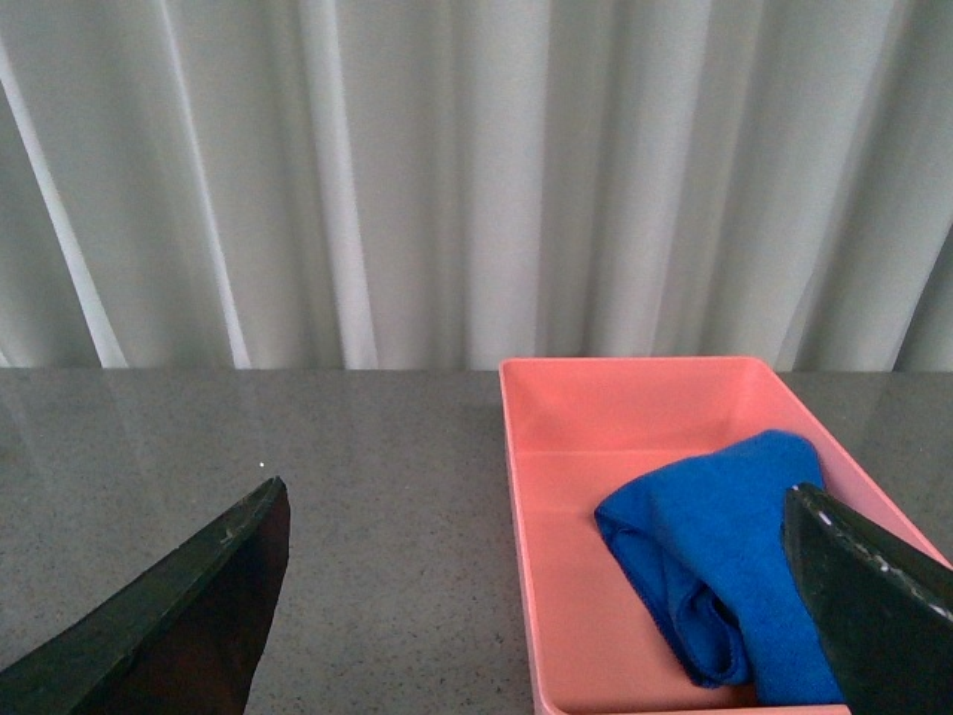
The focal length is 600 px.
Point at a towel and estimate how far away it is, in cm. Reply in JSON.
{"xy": [690, 529], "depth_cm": 39.5}
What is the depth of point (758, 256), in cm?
66.9
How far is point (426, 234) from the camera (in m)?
0.670
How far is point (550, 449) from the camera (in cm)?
58.0
